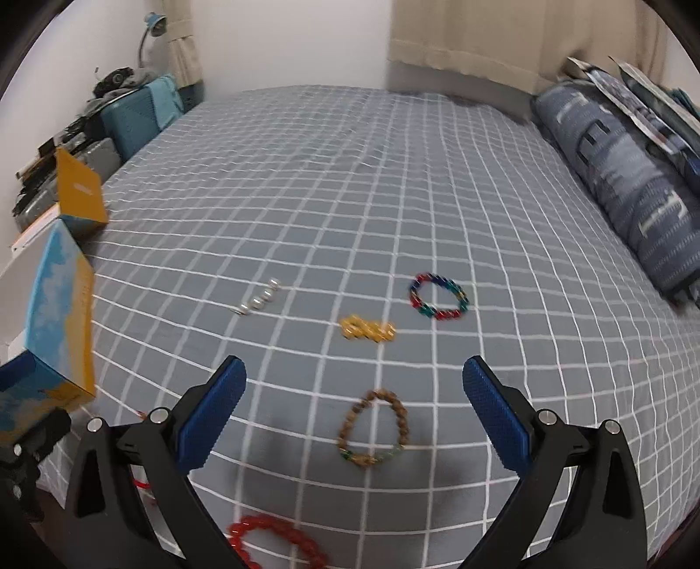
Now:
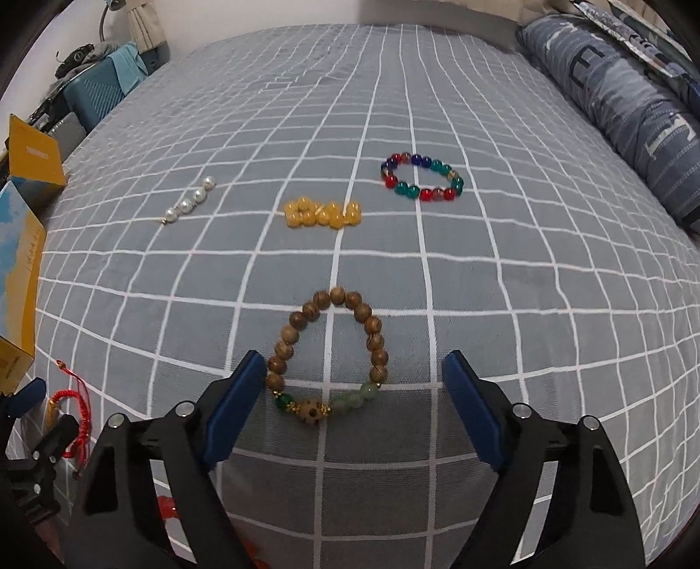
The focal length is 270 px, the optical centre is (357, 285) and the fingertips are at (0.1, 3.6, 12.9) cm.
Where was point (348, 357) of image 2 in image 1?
[385, 429]
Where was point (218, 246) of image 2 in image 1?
[293, 346]
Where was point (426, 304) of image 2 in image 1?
[433, 399]
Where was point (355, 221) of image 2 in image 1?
[391, 338]
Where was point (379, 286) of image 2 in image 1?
[406, 387]
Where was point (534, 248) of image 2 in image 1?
[512, 355]
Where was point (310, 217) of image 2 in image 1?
[360, 332]
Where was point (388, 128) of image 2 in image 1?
[415, 240]
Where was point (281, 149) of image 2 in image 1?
[330, 256]
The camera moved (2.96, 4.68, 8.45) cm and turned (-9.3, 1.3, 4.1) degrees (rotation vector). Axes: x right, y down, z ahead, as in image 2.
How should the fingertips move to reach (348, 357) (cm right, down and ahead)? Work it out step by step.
Match in image 1: (385, 429)
Lens distortion: too large to triangulate
Estimated depth ≈ 12.3 cm
Right of the camera = (x − centre x) × depth ÷ focal length = (348 − 357) × 12.3 ÷ 270 = -0.4 cm
Down from the camera = (y − centre y) × depth ÷ focal length = (357 − 285) × 12.3 ÷ 270 = 3.3 cm
Offset = (right, down, depth) − fingertips = (-0.4, 3.3, 12.3) − (0.1, 3.6, 12.9) = (-0.5, -0.3, -0.6) cm
Would the fingertips close on that exact spot? yes
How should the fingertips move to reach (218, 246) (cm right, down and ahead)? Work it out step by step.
Match in image 1: (293, 346)
Lens distortion: too large to triangulate
Estimated depth ≈ 15.9 cm
Right of the camera ≈ -9.1 cm
Down from the camera ≈ -2.5 cm
Offset = (right, down, depth) − fingertips = (-9.1, -2.5, 15.9) − (0.1, 3.6, 12.9) = (-9.2, -6.1, 3.0) cm
Would the fingertips close on that exact spot? no
